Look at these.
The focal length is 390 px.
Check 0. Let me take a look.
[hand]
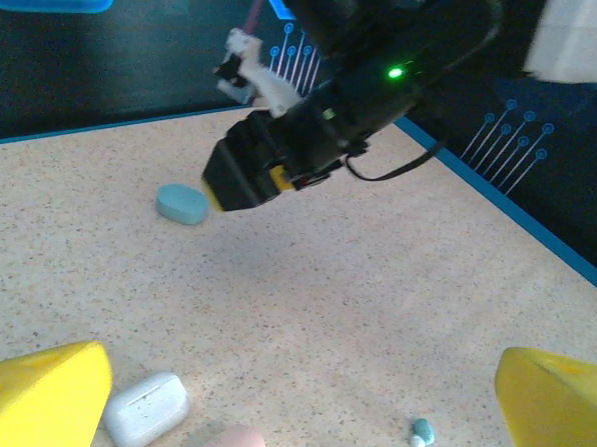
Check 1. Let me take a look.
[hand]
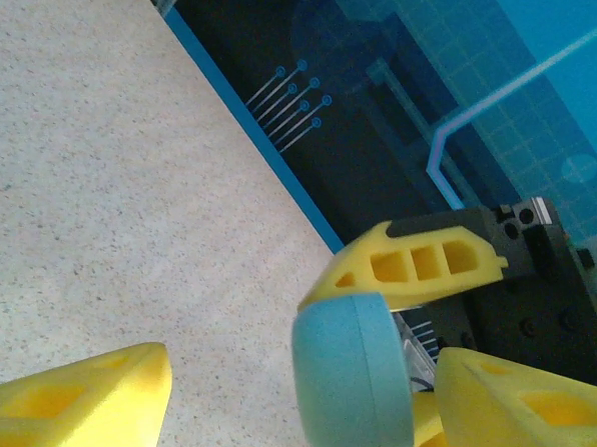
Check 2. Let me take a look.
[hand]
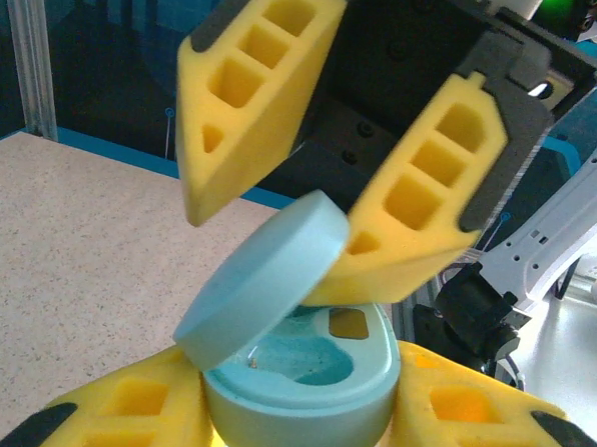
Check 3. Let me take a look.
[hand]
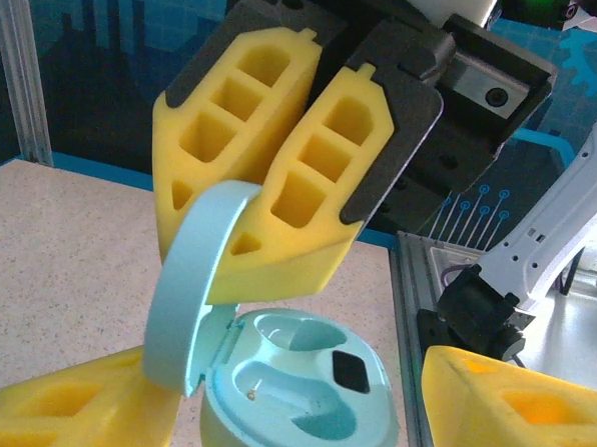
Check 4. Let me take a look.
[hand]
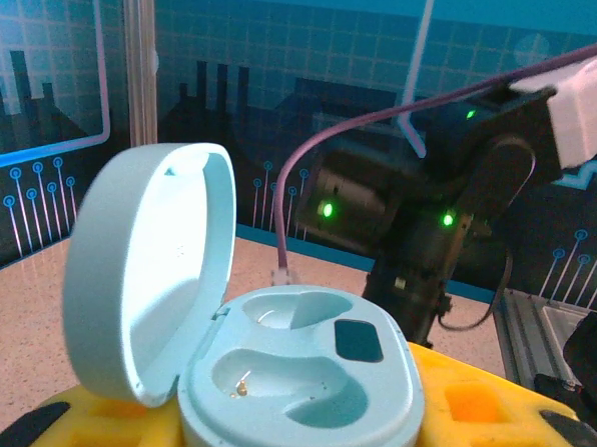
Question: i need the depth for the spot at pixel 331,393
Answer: Approximately 6.2 cm.

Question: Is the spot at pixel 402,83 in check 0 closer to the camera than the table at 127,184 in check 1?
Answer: Yep.

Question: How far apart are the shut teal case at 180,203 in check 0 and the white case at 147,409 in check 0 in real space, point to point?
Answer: Approximately 22.4 cm.

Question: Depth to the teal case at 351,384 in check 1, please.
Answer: Approximately 8.1 cm.

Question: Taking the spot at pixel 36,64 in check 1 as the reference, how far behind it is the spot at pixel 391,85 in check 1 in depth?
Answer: Approximately 18.8 cm.

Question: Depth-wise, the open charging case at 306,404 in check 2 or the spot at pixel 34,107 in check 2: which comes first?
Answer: The open charging case at 306,404 in check 2.

